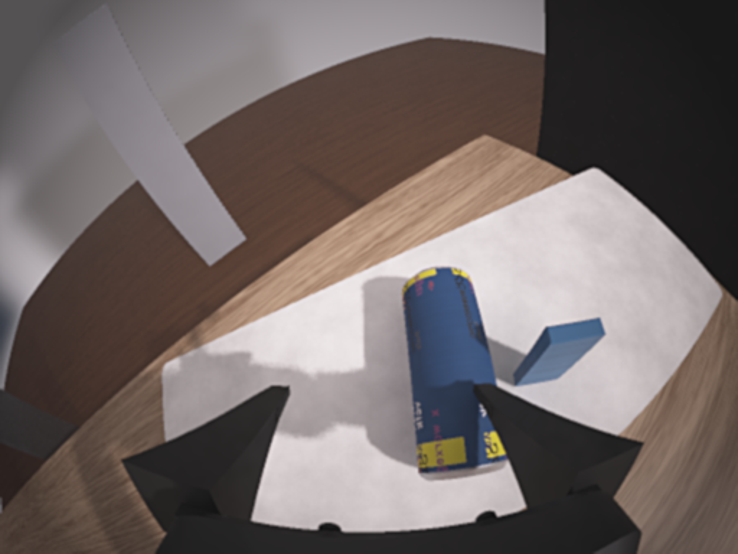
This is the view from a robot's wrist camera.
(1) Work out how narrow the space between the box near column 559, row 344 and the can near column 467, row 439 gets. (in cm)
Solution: 1.9
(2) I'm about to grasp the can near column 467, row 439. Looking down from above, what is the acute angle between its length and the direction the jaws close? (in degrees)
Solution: 88
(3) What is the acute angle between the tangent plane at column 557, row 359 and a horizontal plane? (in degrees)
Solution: 90
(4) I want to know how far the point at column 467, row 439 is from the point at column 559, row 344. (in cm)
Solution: 6.5
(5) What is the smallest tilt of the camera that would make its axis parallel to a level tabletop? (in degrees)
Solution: 52
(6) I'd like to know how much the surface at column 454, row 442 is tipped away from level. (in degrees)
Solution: 12
